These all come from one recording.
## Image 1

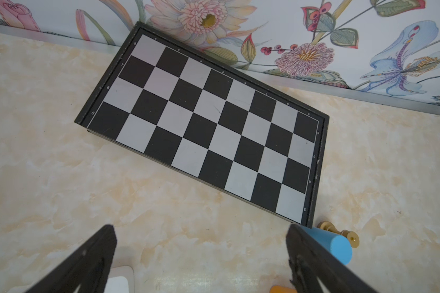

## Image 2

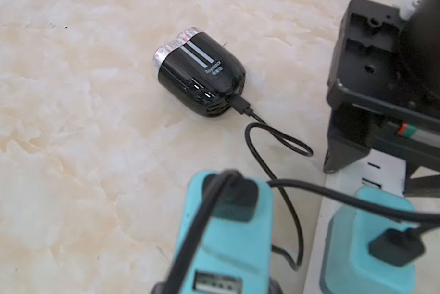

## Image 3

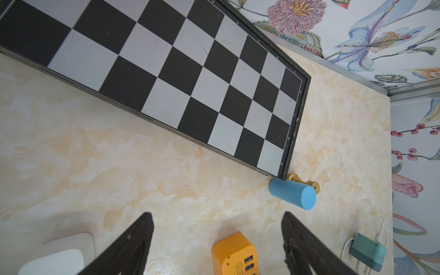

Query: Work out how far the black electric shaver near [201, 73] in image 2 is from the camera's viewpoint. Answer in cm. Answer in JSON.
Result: {"estimate_cm": 24.1}
